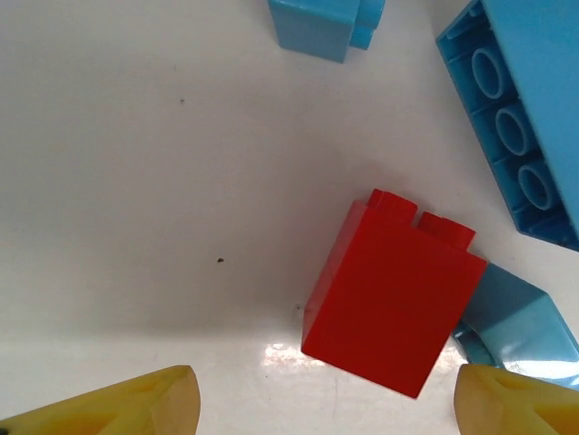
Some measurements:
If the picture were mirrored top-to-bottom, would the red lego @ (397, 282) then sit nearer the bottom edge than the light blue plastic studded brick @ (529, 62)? no
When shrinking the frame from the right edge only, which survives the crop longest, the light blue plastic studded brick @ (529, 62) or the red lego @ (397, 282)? the red lego
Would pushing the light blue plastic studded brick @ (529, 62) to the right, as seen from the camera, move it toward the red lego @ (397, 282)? no
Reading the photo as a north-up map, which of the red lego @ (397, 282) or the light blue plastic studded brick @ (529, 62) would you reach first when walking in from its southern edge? the red lego
